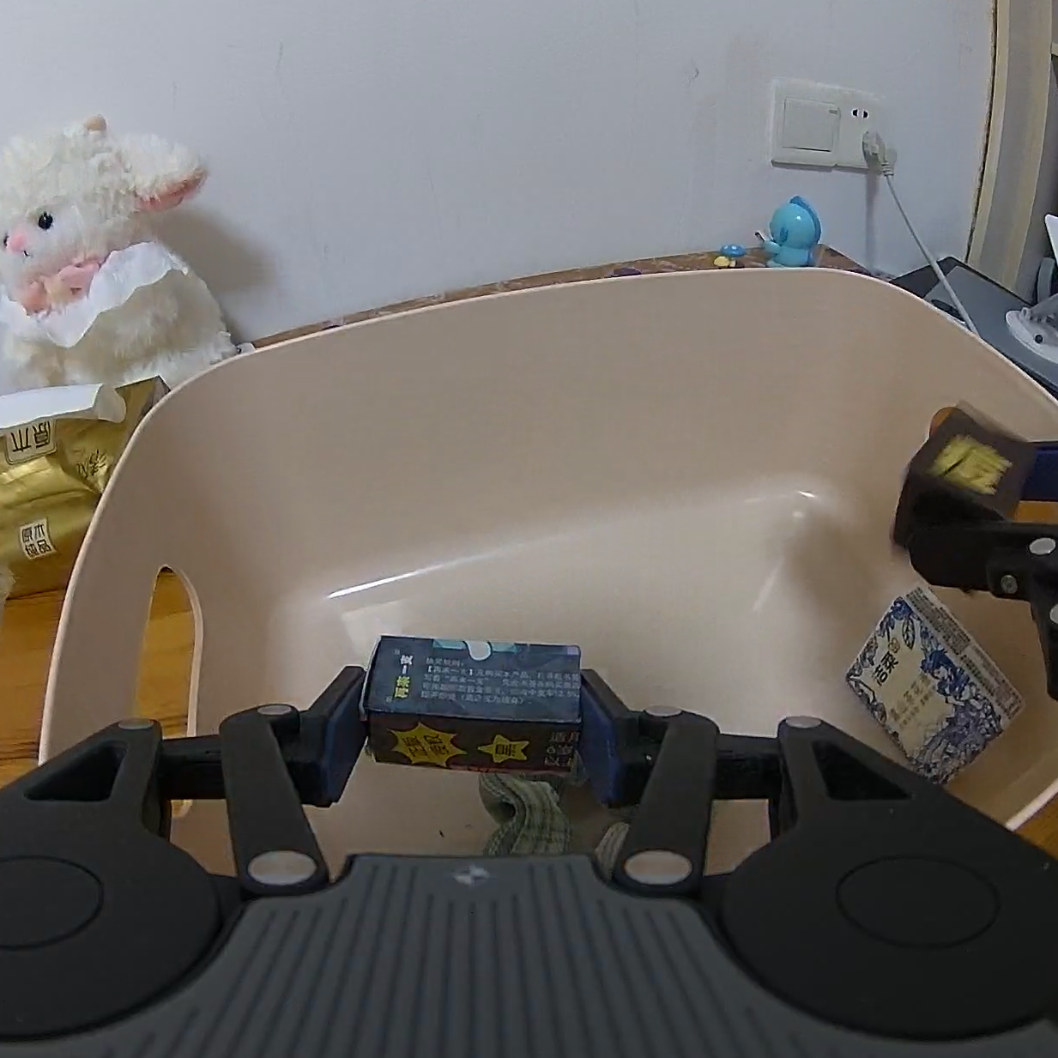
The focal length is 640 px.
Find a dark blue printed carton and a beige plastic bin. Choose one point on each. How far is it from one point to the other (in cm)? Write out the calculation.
Dark blue printed carton: pixel (475, 707), depth ≈ 12.9 cm
Beige plastic bin: pixel (557, 415), depth ≈ 24.0 cm
Gap across the image ≈ 8.6 cm
Depth gap = 24.0 - 12.9 = 11.1 cm
Straight-line distance = √(gap across the image² + depth gap²) = √(8.6² + 11.1²) = 14.0 cm
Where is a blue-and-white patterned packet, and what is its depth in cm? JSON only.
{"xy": [934, 686], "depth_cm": 16.5}
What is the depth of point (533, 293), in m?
0.208
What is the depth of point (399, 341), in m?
0.209
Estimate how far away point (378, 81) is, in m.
0.363
